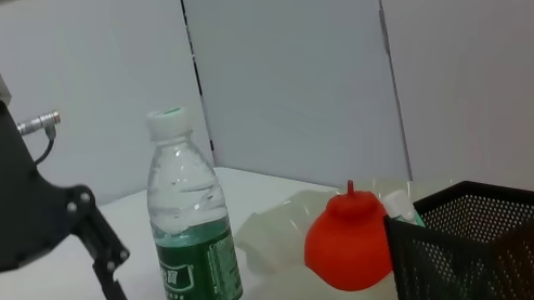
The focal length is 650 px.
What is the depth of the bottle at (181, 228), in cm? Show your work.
Physical size ≈ 5.9 cm
Endpoints: (152, 234), (229, 219)
Apparent size = √((229 − 152)² + (234 − 219)²) = 78 px
Depth = focal length × physical size / apparent size = 650 × 5.9 / 78 = 49.2 cm
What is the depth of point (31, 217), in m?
0.397
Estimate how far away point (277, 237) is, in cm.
59.4
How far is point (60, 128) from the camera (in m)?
0.939
